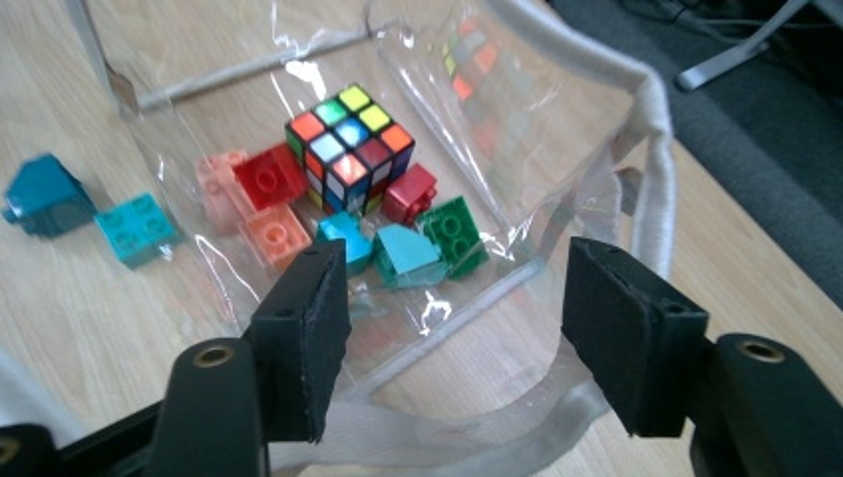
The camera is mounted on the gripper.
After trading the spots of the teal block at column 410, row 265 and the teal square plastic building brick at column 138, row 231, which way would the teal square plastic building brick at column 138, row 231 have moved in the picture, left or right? Right.
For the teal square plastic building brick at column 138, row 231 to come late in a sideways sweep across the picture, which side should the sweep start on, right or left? Right.
